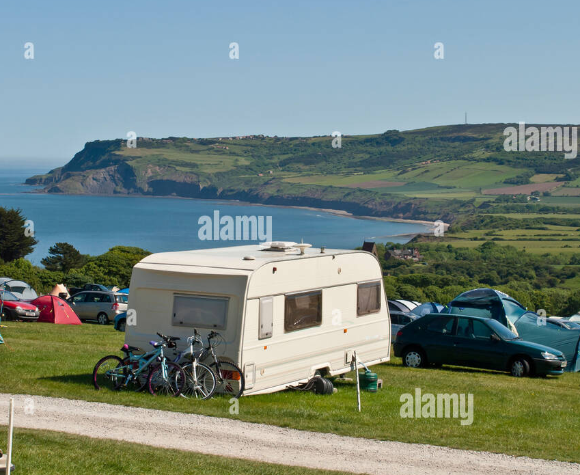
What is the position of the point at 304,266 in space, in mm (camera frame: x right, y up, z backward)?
(266, -542, -16182)

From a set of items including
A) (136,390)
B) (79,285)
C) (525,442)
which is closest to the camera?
(525,442)

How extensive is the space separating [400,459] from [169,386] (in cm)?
485

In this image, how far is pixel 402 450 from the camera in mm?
12017

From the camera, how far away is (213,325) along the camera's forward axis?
14.9 metres

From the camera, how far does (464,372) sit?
20.5m

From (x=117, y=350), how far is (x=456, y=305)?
11.4m

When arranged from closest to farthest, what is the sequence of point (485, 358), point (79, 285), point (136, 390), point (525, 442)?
point (525, 442) → point (136, 390) → point (485, 358) → point (79, 285)

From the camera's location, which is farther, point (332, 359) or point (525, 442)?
point (332, 359)

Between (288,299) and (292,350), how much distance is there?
96 centimetres

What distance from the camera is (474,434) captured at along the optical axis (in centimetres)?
1313

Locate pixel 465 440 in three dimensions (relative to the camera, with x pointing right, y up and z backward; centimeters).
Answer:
(257, -298, -1269)

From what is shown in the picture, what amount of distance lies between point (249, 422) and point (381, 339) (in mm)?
6332

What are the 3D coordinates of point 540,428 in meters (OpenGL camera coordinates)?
(3.96, -3.02, -13.77)

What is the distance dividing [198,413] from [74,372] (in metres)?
4.26

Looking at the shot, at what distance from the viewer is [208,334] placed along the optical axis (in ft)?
48.9

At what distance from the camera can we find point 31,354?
19.0 meters

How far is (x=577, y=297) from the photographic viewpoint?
6541 cm

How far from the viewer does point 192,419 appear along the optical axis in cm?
1316

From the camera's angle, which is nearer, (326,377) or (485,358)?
(326,377)

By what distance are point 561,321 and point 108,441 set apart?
21.4 meters

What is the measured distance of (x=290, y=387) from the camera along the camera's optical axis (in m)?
16.2

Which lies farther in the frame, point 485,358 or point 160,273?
point 485,358
